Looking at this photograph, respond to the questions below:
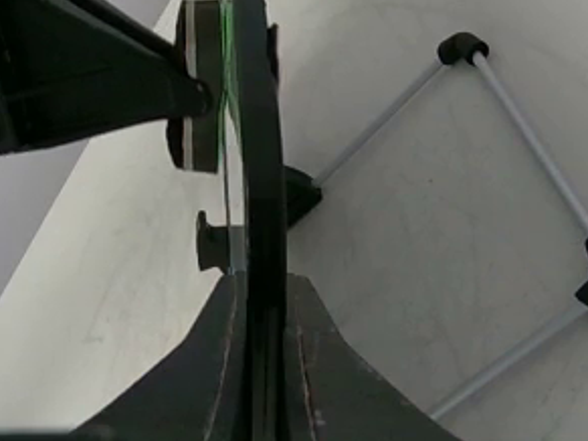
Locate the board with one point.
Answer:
[241,15]

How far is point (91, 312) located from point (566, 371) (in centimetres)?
38.8

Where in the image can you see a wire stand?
[514, 217]

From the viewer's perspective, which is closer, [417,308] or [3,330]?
[417,308]

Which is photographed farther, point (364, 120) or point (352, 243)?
point (364, 120)

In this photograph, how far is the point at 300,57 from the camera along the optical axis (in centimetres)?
47.4

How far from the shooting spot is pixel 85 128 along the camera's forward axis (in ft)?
1.071

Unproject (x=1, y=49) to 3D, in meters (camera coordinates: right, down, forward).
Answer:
(-0.115, -0.067, 0.304)

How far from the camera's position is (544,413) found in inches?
9.56

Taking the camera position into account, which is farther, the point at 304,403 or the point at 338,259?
the point at 338,259

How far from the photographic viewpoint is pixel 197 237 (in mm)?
464

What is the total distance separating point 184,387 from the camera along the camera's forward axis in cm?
9.1

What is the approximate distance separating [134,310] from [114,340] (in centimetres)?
2.4

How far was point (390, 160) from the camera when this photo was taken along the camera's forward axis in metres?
0.359

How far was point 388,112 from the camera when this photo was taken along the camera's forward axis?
375mm

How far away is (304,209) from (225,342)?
0.938ft

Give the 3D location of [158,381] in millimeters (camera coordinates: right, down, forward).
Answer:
(-16, 19, 93)

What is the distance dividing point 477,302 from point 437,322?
1.8 centimetres

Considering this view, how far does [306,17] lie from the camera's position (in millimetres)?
492
